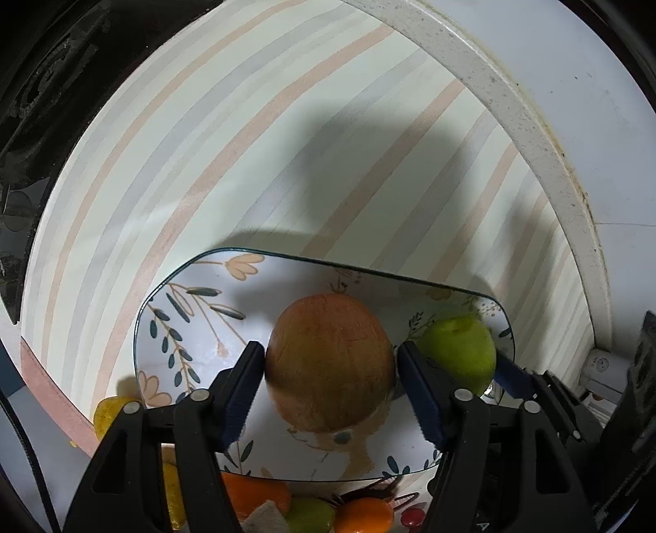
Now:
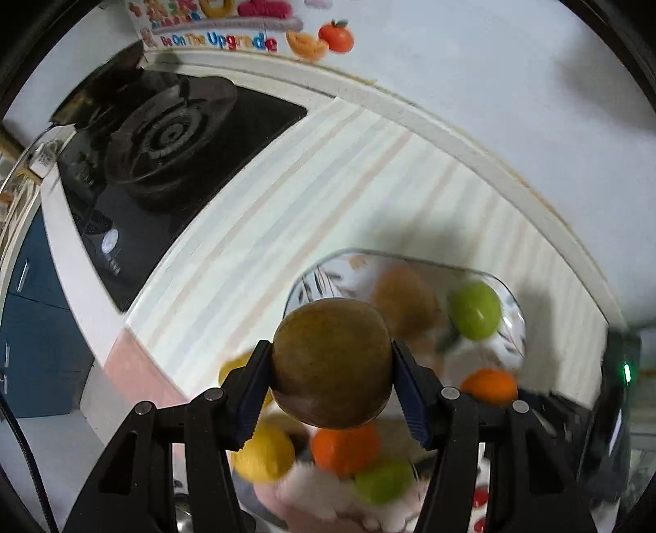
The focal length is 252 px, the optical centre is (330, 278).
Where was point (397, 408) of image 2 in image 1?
[312, 471]
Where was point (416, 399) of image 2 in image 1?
on the gripper
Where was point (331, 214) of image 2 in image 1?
[213, 162]
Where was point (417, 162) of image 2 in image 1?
[393, 72]
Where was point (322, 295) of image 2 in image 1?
[190, 321]
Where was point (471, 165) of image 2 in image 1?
[482, 96]
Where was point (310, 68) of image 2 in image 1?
out of view
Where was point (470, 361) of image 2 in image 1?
hidden
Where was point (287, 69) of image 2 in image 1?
out of view
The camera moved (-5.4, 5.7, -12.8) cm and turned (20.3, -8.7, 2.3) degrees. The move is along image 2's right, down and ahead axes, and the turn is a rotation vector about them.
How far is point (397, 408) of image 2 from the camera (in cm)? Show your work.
In image 1: (312, 471)
Lens distortion: too large to triangulate
Depth ~ 21.5 cm
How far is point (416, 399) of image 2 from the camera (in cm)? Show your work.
In image 1: it moves with the camera, so can't triangulate
Depth ~ 7.3 cm
